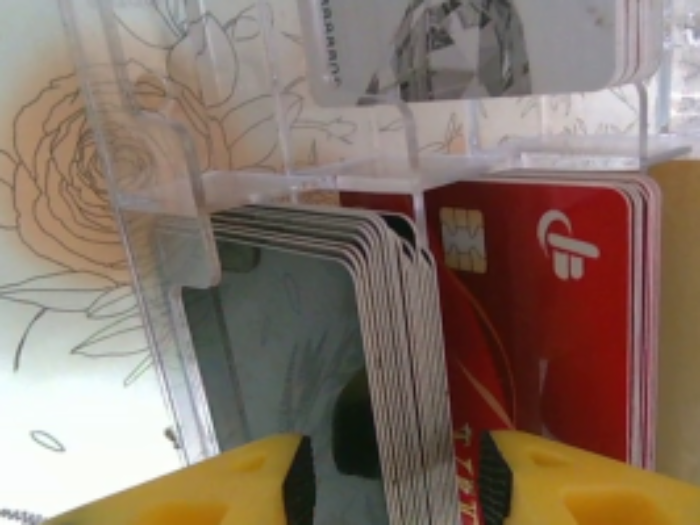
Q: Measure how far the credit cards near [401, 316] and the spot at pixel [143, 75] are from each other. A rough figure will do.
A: 69 mm
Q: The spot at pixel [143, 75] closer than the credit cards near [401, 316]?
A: nope
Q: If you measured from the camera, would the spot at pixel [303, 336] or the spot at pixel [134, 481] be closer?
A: the spot at pixel [303, 336]
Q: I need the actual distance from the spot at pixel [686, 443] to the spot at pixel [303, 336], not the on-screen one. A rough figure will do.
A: 71 mm
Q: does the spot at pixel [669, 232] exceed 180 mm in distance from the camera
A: nope
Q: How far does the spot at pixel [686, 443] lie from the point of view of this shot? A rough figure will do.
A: 98 mm
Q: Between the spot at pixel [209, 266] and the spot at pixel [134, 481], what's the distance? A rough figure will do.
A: 59 mm
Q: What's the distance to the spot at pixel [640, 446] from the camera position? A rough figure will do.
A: 87 mm
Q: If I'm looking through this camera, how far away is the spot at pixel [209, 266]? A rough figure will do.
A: 94 mm
